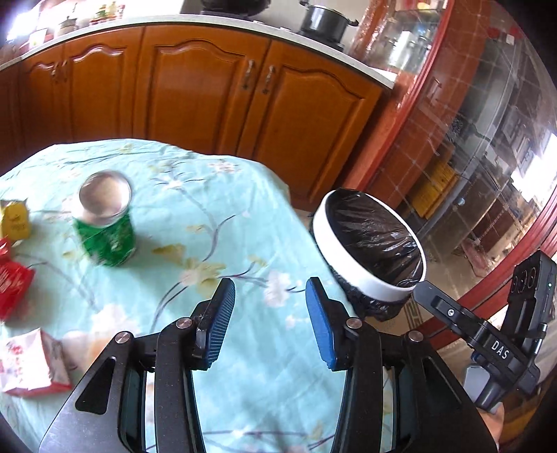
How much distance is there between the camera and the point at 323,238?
26.7cm

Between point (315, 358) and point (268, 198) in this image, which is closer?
point (315, 358)

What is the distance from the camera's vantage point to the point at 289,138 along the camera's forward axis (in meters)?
0.782

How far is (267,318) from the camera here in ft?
0.618

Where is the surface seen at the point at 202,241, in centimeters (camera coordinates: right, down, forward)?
(-7.2, 1.3, 22.8)

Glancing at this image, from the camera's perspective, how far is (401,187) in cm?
59.7

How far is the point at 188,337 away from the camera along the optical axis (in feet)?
0.231

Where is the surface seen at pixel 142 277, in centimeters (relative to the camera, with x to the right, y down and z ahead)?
(-11.8, 4.6, 17.5)

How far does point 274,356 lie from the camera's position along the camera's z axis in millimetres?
163

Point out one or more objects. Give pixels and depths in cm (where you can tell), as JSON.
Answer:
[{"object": "tablecloth", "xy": [195, 216], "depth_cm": 24.9}, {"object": "green can", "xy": [106, 228]}]

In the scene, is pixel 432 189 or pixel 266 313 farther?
pixel 432 189

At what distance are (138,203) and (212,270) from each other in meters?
0.133

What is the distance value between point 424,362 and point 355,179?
90.6cm

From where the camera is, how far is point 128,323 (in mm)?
142

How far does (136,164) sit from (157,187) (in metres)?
0.074

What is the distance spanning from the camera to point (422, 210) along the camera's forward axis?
95.3cm

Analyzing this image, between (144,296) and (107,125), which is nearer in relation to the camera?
(144,296)

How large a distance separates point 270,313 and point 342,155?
2.673ft
